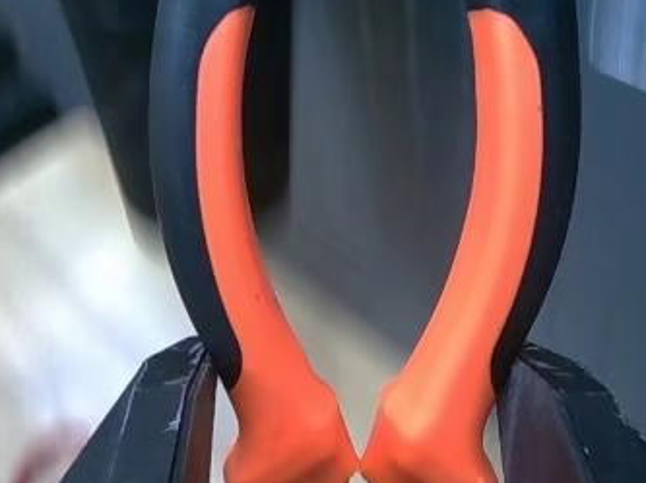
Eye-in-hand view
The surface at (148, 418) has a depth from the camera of 10 centimetres.
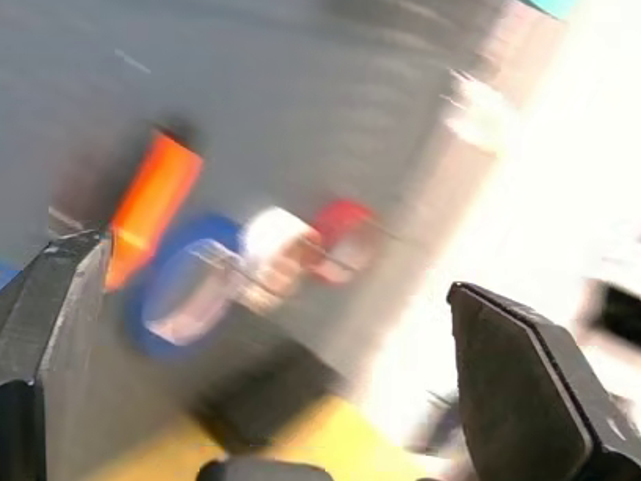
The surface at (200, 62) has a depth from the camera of 34 centimetres.
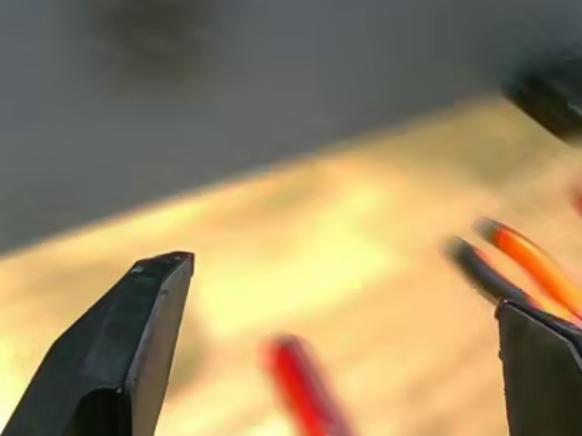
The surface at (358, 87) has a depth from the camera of 41 centimetres.
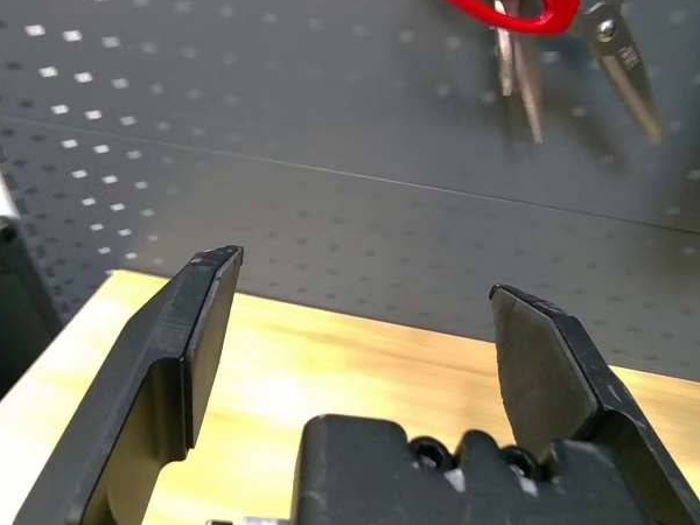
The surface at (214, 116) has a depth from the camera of 27 centimetres.
